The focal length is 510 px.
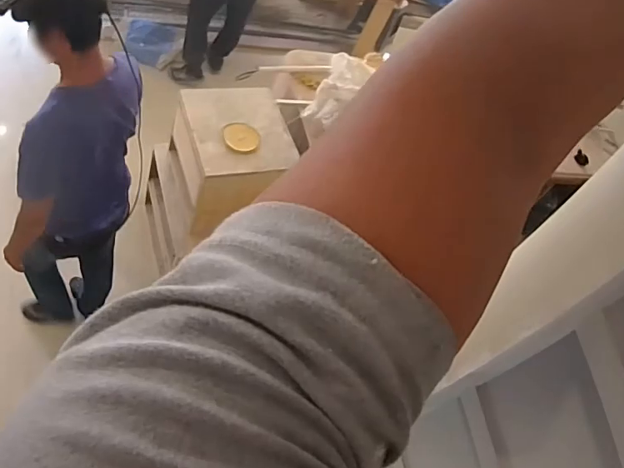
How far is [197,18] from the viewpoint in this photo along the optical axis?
291.1 centimetres

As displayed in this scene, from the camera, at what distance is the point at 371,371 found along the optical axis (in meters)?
0.150

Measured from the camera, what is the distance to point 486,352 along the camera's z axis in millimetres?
554

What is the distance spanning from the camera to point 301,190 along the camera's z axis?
180 millimetres

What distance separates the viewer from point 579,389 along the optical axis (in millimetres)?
690

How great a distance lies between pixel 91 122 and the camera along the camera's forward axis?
115.9 centimetres

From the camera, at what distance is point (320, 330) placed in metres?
0.146

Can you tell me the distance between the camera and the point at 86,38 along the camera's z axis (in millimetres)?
1038

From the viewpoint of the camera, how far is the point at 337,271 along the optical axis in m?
0.156
